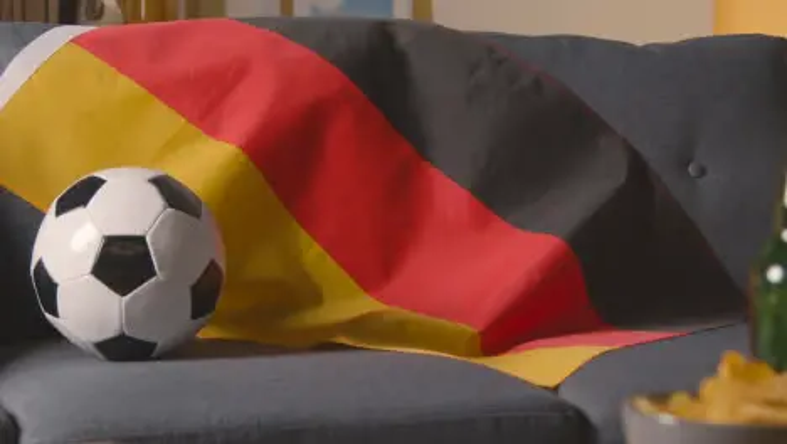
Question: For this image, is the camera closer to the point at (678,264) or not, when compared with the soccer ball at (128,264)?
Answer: No.

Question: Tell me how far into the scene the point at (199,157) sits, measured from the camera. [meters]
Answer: Roughly 2.35m.

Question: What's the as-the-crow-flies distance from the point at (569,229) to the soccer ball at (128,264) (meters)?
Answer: Roughly 0.59m.

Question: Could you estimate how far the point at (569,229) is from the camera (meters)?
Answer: Roughly 2.37m.

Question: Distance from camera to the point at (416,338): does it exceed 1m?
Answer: Yes.

